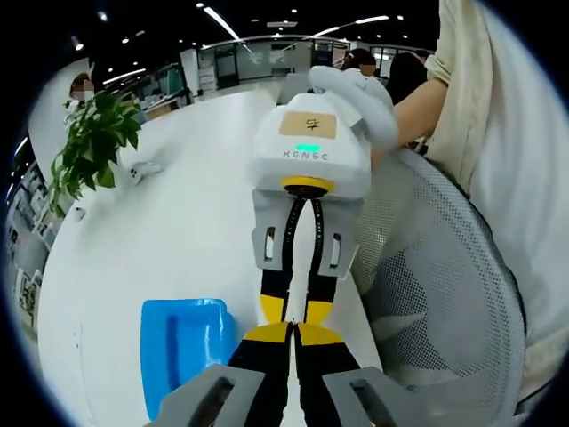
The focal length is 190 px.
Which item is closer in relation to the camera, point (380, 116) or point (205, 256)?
point (380, 116)

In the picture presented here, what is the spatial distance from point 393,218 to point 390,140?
0.677 ft

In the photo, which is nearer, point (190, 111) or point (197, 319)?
point (197, 319)

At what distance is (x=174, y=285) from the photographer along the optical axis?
0.241m

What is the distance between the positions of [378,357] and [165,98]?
6.401 feet

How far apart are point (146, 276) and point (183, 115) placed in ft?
3.650

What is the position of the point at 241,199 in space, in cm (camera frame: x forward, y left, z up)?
(35.2, 10.6, 6.2)

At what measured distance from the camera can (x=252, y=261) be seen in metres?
0.272

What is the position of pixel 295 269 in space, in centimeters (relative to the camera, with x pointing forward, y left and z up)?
(26.4, 0.0, -5.4)

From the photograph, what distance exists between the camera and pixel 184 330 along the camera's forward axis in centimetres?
19.7

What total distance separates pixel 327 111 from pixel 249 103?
1.048 m

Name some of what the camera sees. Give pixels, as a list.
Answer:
- grey mesh chair [436,294]

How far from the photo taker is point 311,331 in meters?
0.096

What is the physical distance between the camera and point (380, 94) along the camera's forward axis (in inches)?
2.53

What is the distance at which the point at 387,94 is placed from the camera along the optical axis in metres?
0.065

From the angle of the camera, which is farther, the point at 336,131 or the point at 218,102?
the point at 218,102

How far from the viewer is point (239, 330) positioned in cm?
20.9

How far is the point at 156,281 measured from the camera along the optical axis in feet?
0.791
